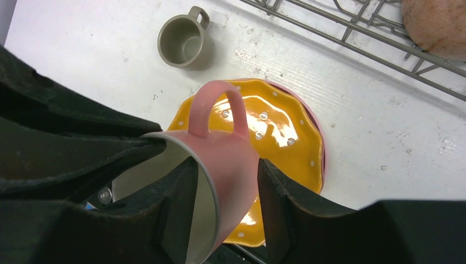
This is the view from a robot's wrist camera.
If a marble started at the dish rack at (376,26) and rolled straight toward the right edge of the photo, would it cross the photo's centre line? no
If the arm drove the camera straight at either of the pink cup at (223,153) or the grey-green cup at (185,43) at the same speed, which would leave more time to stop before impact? the grey-green cup
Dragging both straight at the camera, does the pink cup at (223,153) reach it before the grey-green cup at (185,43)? yes
